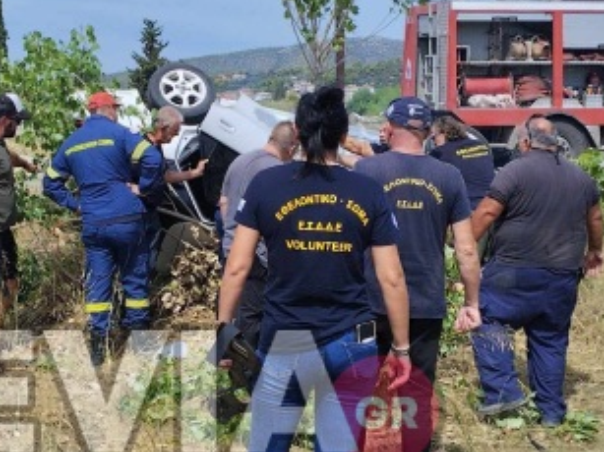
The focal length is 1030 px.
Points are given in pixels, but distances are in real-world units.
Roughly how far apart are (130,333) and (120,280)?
366 mm

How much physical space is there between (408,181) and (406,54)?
1344 centimetres

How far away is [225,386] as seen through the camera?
544 centimetres

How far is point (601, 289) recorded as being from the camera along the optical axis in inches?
304

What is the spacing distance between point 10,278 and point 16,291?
160 millimetres

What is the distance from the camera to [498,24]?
16.6 meters

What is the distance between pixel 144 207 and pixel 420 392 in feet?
8.12

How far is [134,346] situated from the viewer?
6461 mm

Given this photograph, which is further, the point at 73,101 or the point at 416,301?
the point at 73,101

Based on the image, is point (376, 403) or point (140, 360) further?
point (140, 360)

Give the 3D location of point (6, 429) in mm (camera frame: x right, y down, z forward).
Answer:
(-1552, 1075, 5320)

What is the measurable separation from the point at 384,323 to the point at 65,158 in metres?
2.68

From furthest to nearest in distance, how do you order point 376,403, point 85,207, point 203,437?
point 85,207 > point 203,437 > point 376,403

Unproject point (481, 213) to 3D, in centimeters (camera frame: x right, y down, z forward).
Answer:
(93, -7, 554)

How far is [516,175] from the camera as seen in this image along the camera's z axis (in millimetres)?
5444

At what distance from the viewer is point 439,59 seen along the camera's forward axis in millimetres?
16524

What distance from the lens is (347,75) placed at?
8600 millimetres

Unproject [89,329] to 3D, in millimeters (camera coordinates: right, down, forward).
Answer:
(-1315, 641, 6295)

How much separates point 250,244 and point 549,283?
7.96 ft

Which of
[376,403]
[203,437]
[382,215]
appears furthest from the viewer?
[203,437]

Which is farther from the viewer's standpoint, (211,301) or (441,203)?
(211,301)

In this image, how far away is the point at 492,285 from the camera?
18.2ft

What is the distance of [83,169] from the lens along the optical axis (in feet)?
20.2
